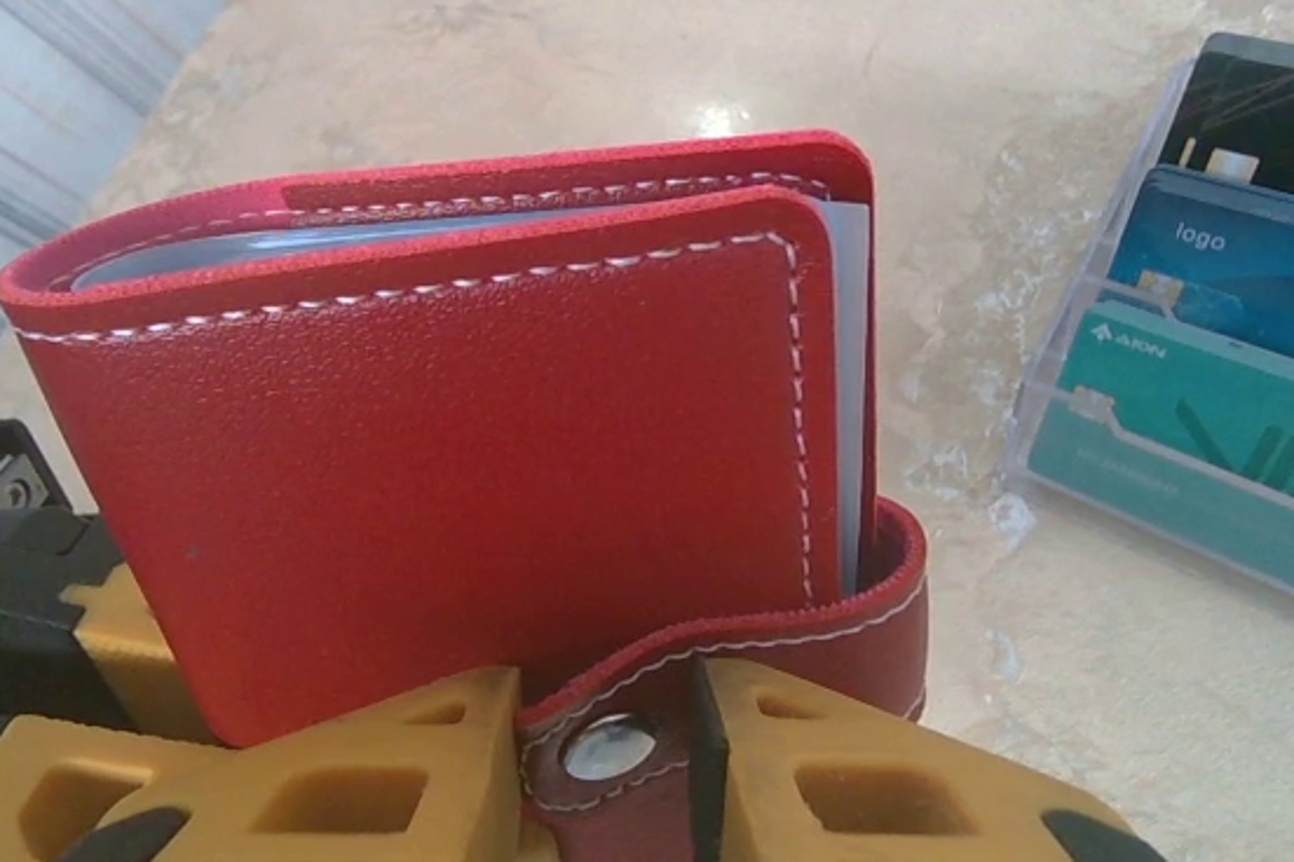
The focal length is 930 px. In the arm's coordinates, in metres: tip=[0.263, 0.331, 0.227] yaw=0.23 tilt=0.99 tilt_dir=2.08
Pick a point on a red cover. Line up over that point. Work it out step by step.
Red cover: at (537, 443)
Where the gripper would land: (615, 706)
Offset right in the picture ≈ 0.004 m
Offset up in the picture ≈ 0.018 m
Picture right, in the arm's axes = (cos(yaw), sin(yaw)) = (cos(0.23), sin(0.23)) = (0.974, 0.228)
Picture up, in the arm's axes = (-sin(yaw), cos(yaw)) = (-0.228, 0.974)
Move = offset right × picture right + offset up × picture up = 0.004 × (0.974, 0.228) + 0.018 × (-0.228, 0.974) = (0.000, 0.018) m
New position = tip + move = (0.263, 0.331) + (0.000, 0.018) = (0.263, 0.349) m
Length of the move = √(0.000² + 0.018²) = 0.018 m
Lined up already (within 0.02 m)? 0.018 < 0.02, so yes
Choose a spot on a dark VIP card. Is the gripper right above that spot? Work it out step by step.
Dark VIP card: at (1274, 111)
Where the gripper would land: (615, 706)
Offset right in the picture ≈ 0.124 m
Offset up in the picture ≈ 0.156 m
Picture right, in the arm's axes = (cos(yaw), sin(yaw)) = (cos(0.23), sin(0.23)) = (0.974, 0.228)
Picture up, in the arm's axes = (-sin(yaw), cos(yaw)) = (-0.228, 0.974)
Move = offset right × picture right + offset up × picture up = 0.124 × (0.974, 0.228) + 0.156 × (-0.228, 0.974) = (0.085, 0.180) m
New position = tip + move = (0.263, 0.331) + (0.085, 0.180) = (0.348, 0.511) m
Length of the move = √(0.085² + 0.180²) = 0.199 m
Lined up (within 0.02 m)? 0.199 ≥ 0.02, so no
